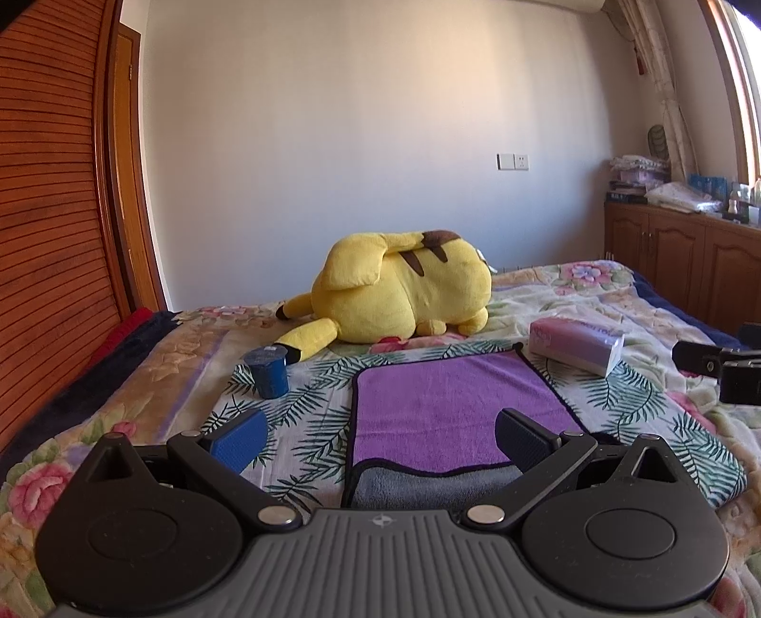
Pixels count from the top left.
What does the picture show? A black gripper faces a bed with floral bedding, where a big yellow plush toy, a blue cup, a pink pack and a purple cloth are laid out.
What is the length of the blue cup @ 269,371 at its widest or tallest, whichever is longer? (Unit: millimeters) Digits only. 78
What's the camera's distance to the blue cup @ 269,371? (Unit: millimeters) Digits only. 474
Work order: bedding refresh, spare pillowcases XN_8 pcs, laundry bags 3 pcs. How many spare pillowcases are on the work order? The work order lists XN_8 pcs of spare pillowcases.
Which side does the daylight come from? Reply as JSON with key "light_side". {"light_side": "right"}
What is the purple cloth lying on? A white cloth with a leaf pattern
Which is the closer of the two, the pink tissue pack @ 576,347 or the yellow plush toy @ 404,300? pink tissue pack
